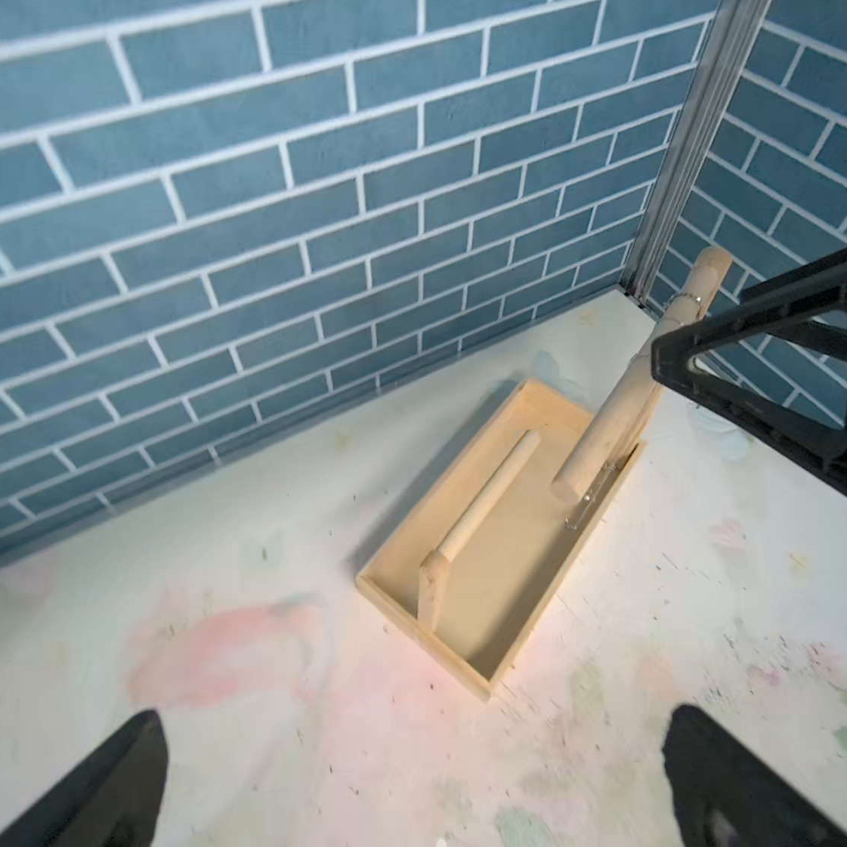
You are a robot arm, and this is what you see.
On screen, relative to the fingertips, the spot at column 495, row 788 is lower.
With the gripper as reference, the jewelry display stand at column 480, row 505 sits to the right.
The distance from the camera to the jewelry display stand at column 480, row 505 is 15.1 inches.
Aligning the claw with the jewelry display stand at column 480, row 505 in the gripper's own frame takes 1.9 inches to the right and 5.3 inches down.
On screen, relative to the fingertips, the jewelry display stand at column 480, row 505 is higher.
